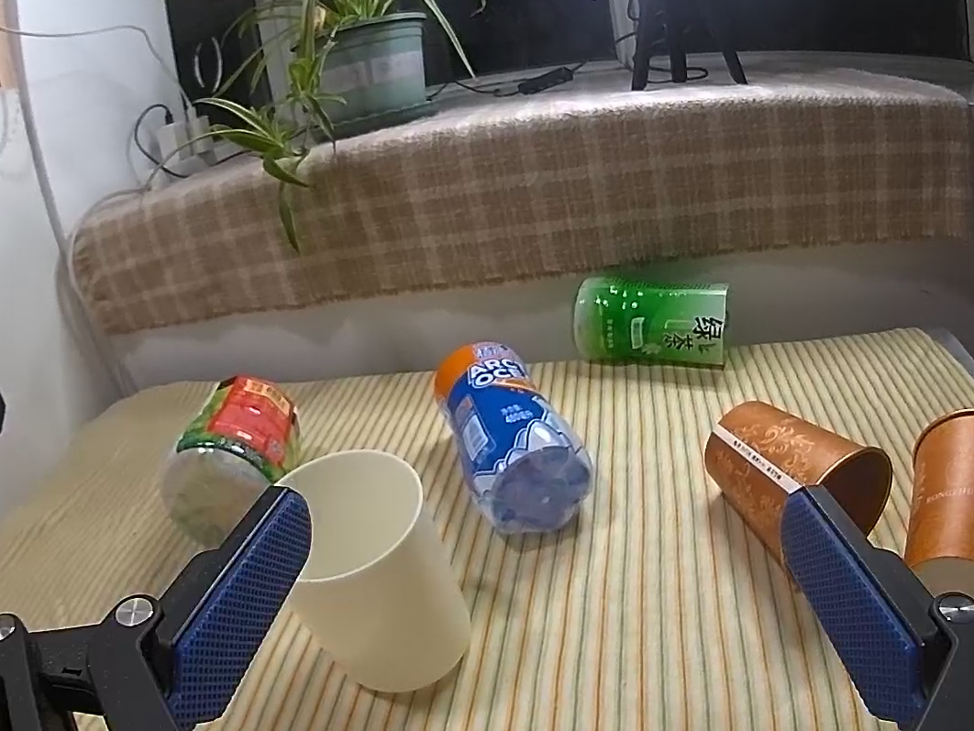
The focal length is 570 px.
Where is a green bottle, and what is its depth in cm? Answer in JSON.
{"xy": [620, 318], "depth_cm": 41.7}
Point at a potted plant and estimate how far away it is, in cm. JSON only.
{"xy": [350, 0], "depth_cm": 49.3}
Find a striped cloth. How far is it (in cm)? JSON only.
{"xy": [580, 178], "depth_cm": 42.5}
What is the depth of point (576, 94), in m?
0.488
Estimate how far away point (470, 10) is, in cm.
105.7
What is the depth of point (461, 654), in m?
0.227
